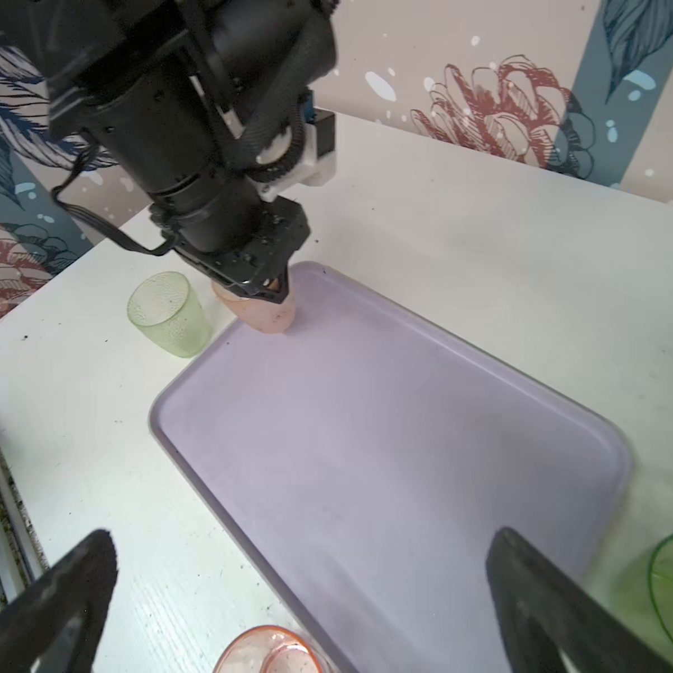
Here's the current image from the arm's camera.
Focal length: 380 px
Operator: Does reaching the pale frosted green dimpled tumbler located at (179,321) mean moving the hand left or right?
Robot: left
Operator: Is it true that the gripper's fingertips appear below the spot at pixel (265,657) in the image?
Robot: no
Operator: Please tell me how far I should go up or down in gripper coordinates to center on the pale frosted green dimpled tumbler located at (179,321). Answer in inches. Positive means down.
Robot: 3.3
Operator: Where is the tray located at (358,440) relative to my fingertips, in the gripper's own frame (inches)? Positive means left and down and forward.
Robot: [-2.2, 6.3, 8.4]
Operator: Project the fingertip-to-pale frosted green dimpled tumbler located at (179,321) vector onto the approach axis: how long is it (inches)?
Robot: 11.7
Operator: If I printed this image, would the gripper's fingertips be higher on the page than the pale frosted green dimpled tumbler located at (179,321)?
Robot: no
